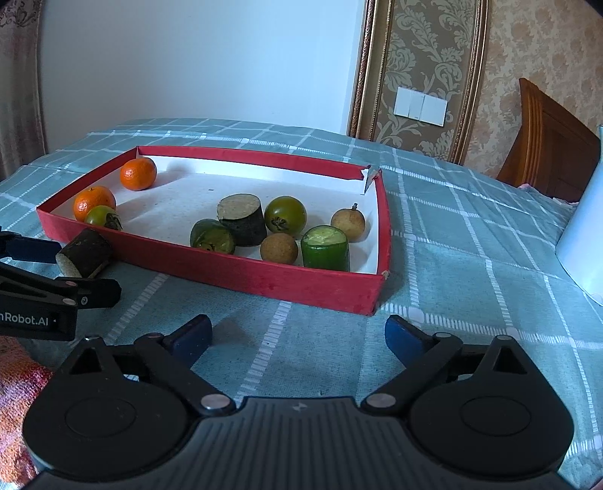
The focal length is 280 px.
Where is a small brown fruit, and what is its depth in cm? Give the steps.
Pixel: (279, 247)
Edge pixels: (260, 246), (298, 249)
Size in the image = √((298 - 260)² + (249 - 246)²) = 38 px
Actual size ≈ 2.6 cm
Depth = focal length · actual size / size in the image = 280 · 2.6 / 38 = 19.2 cm
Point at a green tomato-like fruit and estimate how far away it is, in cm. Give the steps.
Pixel: (285, 215)
Edge pixels: (265, 211), (306, 218)
Size in the image = √((306 - 265)² + (218 - 211)²) = 42 px
Actual size ≈ 3.3 cm
Depth = focal length · actual size / size in the image = 280 · 3.3 / 42 = 22.0 cm
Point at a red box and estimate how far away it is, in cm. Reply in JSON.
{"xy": [187, 169], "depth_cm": 32.7}
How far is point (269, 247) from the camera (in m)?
0.191
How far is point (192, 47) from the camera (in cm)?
66.5
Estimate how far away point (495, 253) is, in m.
0.258
